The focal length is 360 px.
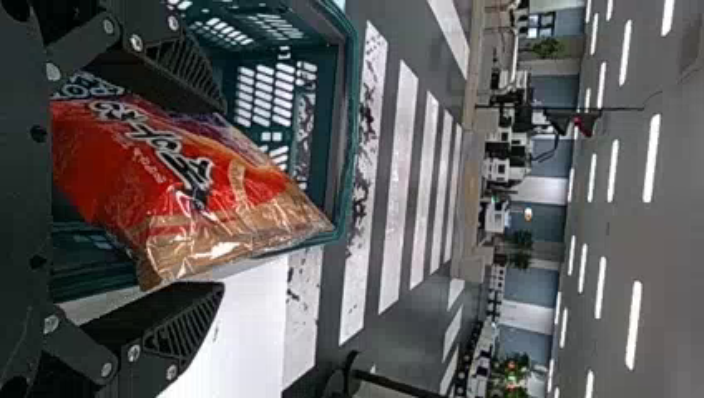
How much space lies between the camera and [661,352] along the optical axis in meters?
4.112

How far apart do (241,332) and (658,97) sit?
6.602 m

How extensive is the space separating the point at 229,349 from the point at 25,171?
38.9 cm

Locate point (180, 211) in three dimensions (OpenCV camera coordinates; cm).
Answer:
(-7.4, 0.6, 15.4)

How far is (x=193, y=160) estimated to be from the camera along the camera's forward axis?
18.3 cm

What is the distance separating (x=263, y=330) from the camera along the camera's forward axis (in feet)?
1.667

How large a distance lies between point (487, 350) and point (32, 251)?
10.671m

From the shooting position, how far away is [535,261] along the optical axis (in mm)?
12438

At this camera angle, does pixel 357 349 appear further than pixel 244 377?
Yes

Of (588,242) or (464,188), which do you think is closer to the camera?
(464,188)

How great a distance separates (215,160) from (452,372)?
27.534ft

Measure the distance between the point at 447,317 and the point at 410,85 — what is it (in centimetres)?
452.6

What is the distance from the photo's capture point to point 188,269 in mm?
152

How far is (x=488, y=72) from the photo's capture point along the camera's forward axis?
667.2cm

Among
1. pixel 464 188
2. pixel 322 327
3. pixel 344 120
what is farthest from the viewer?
pixel 464 188

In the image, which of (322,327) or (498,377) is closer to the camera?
(322,327)

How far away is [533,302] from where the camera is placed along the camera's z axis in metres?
12.408

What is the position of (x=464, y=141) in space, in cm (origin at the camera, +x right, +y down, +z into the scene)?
(194.4, -96.9, 625.4)

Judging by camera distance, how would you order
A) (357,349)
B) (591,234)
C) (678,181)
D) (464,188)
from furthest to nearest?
(591,234)
(464,188)
(678,181)
(357,349)

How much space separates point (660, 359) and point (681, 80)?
3.348m

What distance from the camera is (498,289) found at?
12542 mm

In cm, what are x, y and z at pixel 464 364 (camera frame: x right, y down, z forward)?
(261.3, 390.6, 836.7)

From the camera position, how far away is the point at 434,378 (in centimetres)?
573.9
